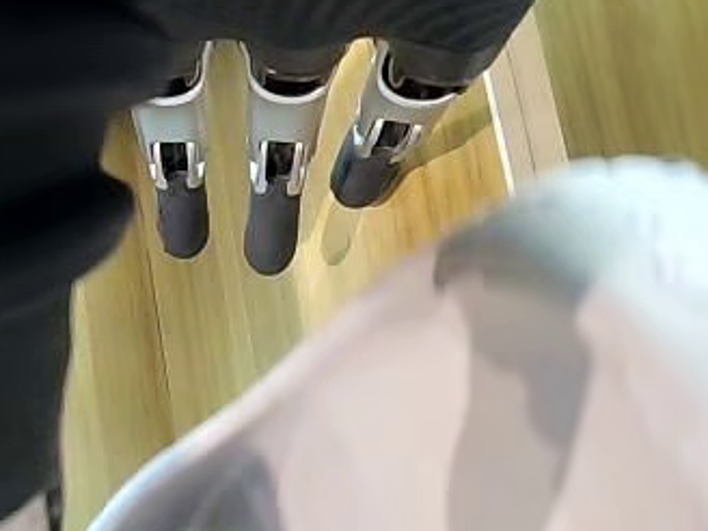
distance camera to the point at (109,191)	59 mm
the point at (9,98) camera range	44 mm
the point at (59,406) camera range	62 mm
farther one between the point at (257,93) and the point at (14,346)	the point at (257,93)
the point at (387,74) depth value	120 mm
